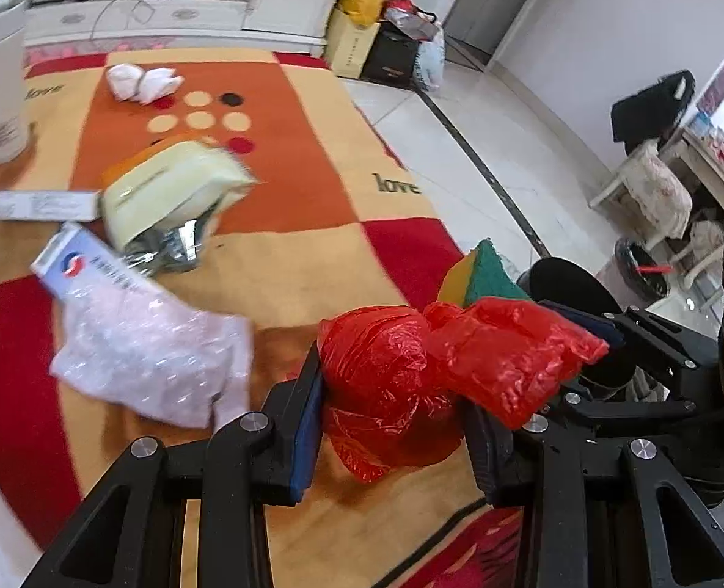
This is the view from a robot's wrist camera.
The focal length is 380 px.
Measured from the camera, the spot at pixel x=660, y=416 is 11.8 cm away.
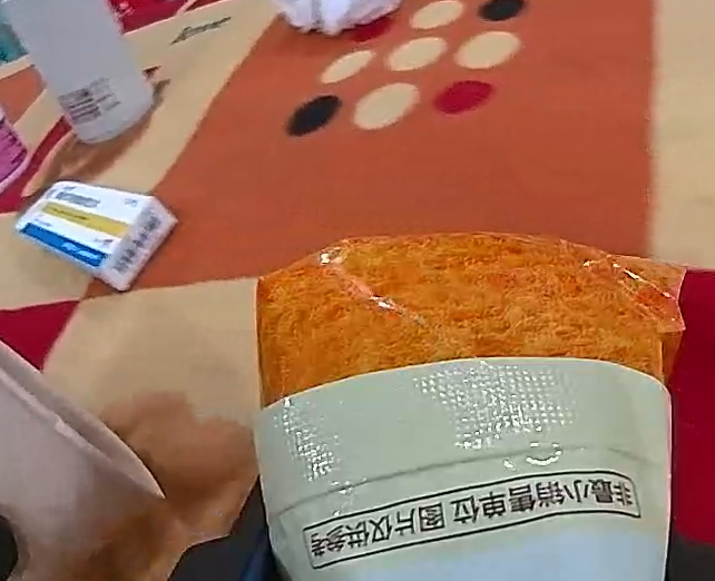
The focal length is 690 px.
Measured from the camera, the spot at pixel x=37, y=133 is 52.2 cm away.
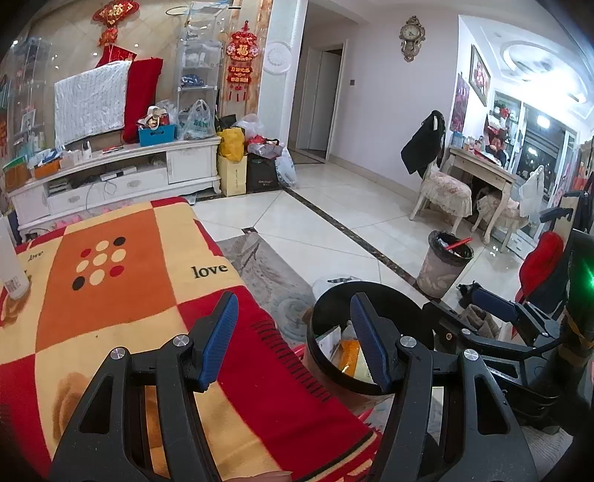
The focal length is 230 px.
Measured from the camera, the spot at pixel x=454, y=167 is 222.7 cm away.
